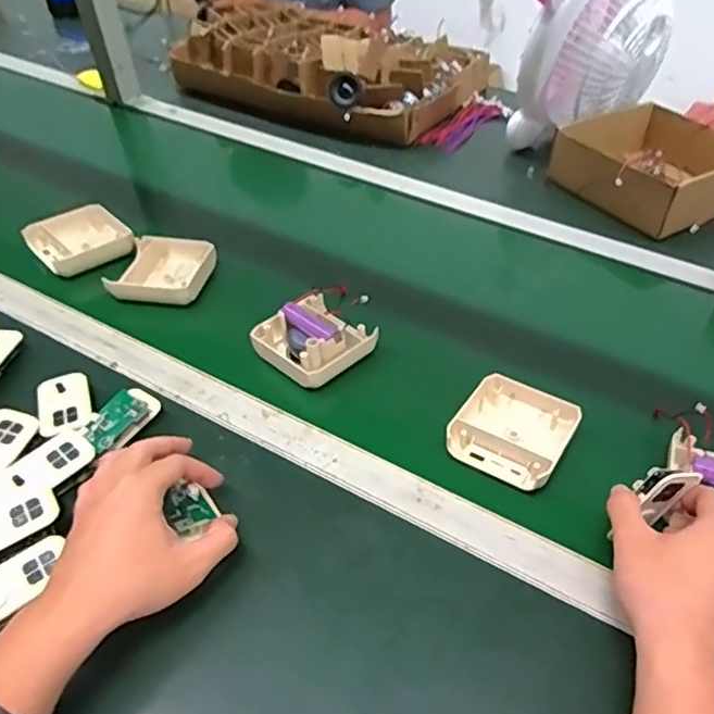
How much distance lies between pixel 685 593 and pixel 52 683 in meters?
0.360

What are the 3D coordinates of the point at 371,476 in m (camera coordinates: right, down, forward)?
(0.013, 0.099, 0.499)

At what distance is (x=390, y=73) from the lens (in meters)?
0.974

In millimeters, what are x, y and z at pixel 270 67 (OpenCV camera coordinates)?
(-128, -440, 1053)

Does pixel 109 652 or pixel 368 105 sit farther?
pixel 368 105

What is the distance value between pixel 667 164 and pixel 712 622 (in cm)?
73.4

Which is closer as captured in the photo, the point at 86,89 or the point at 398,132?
the point at 398,132

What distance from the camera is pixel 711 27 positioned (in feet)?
6.645

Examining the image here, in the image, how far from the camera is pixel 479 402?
0.549m

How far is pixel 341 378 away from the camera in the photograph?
2.019ft

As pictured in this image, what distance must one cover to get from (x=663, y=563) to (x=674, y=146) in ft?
2.415

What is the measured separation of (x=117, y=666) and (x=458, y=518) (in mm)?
252

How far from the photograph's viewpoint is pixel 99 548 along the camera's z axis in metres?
0.379

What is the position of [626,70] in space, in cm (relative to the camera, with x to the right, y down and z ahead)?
(36.5, -38.0, 85.9)

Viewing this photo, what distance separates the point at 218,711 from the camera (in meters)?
0.368

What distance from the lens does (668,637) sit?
1.052ft

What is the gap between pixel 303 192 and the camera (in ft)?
5.161

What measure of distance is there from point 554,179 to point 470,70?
0.313 meters

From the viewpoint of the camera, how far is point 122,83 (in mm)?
1098

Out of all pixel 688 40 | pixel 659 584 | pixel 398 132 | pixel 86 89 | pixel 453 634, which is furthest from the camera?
pixel 688 40

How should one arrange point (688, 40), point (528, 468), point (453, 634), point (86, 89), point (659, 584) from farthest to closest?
point (688, 40), point (86, 89), point (528, 468), point (453, 634), point (659, 584)

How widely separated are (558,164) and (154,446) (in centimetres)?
65.0

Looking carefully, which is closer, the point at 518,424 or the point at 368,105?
the point at 518,424
